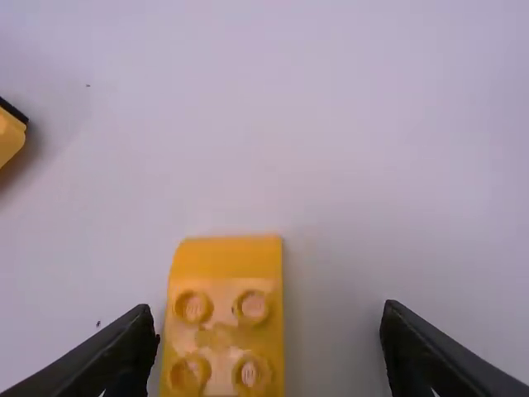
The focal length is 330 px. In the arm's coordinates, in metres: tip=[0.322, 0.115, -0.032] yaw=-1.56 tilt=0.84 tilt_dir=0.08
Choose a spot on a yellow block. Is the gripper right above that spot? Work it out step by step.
Yellow block: pixel (223, 328)
Where the gripper would land: (267, 321)
Error right in the image ≈ -0.010 m
Error up in the image ≈ -0.002 m
Image right, in the arm's axes = (cos(yaw), sin(yaw)) = (cos(-1.56), sin(-1.56)) = (0.011, -1.000)
Image up, in the arm's axes = (-sin(yaw), cos(yaw)) = (1.000, 0.011)
Move = error right × image right + error up × image up = -0.010 × (0.011, -1.000) + (-0.002) × (1.000, 0.011) = (-0.002, 0.010) m
Goal = tip + move = (0.322, 0.115) + (-0.002, 0.010) = (0.320, 0.125) m
Distance to move = √((-0.002)² + 0.010²) = 0.010 m
Lined up (within 0.02 m)? 0.010 < 0.02, so yes
